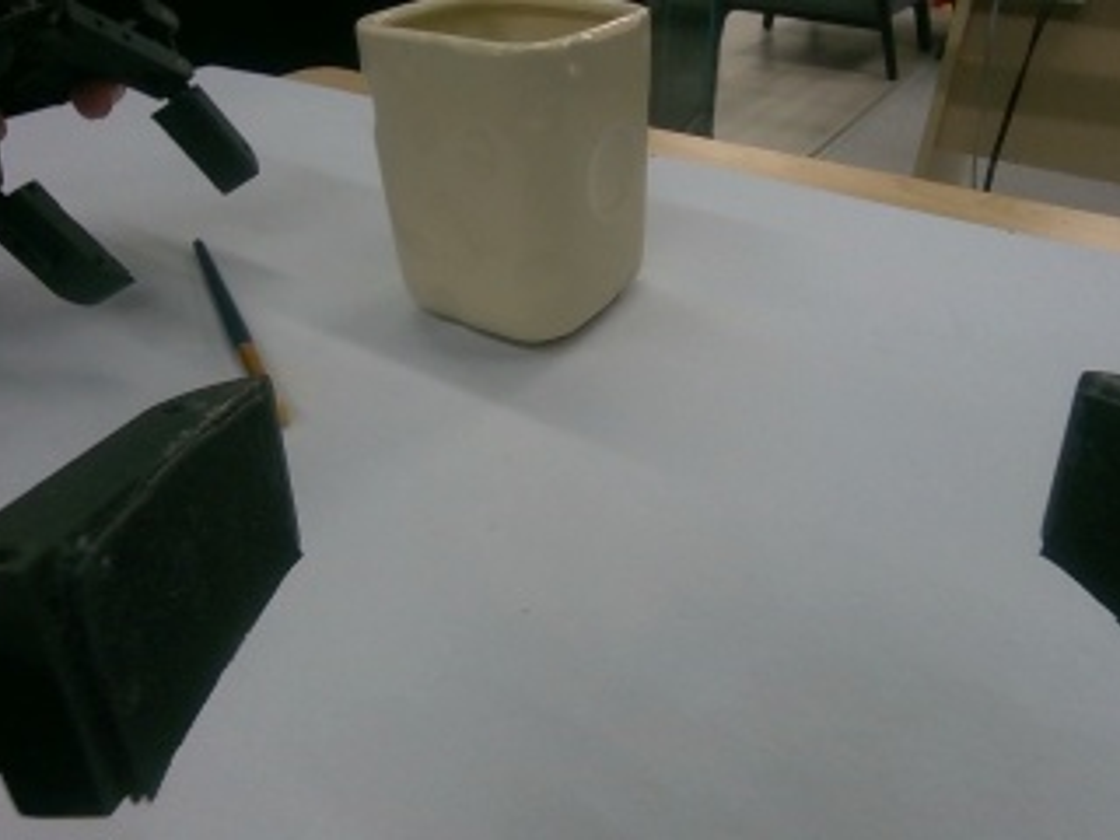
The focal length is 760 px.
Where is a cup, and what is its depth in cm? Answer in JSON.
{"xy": [505, 78], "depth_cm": 22.7}
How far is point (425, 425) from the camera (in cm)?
25.8
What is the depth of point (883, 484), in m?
0.234
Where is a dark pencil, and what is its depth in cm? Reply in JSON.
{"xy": [232, 320], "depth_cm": 30.1}
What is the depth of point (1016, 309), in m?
0.315
